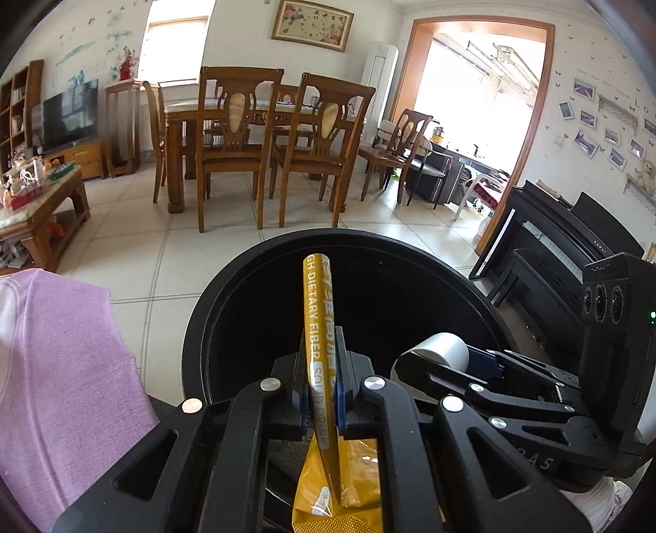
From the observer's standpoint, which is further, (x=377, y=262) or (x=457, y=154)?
(x=457, y=154)

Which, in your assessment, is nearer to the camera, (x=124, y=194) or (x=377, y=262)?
(x=377, y=262)

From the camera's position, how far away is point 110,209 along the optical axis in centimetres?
148.1

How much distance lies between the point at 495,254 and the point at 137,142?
3787 millimetres

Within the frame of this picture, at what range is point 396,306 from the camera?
29.7 centimetres

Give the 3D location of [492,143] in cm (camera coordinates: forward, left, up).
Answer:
(346.3, -316.3, 243.0)

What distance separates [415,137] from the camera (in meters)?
2.19

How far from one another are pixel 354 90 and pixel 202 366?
58.63 inches

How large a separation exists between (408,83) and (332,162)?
2.40 metres

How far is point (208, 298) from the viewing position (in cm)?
16.5

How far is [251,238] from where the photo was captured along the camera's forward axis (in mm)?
1506

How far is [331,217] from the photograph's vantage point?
1931 millimetres

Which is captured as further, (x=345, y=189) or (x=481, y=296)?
(x=345, y=189)

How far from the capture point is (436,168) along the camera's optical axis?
8.221 feet

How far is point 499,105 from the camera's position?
10.152ft

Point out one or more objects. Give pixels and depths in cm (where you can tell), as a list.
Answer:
- yellow sachet (318, 328)
- black bin (410, 263): 27.3 cm

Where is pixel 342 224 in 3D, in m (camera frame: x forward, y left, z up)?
(1.920, -0.156, 0.380)

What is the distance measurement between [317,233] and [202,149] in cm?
131.8
